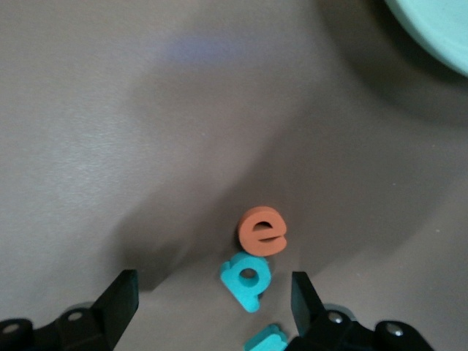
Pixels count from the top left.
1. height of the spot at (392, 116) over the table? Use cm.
about 0 cm
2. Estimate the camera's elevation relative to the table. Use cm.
about 14 cm
